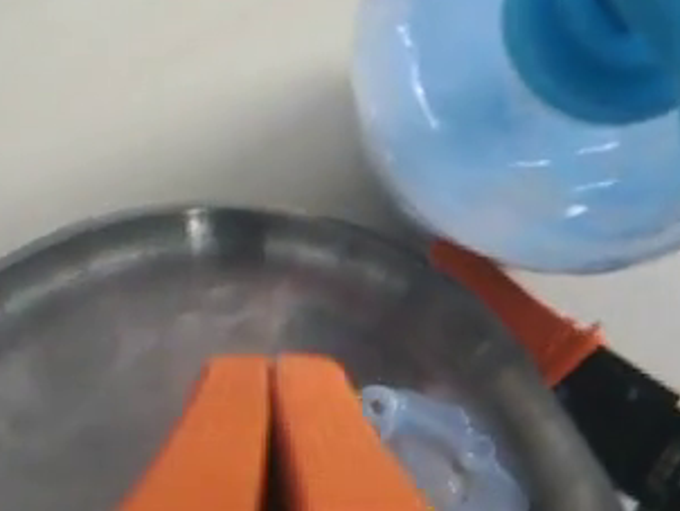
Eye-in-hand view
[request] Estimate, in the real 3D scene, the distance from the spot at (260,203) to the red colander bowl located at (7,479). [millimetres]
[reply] I can't answer that: there isn't a red colander bowl in the photo.
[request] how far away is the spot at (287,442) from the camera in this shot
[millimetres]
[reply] 98mm
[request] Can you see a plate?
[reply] yes
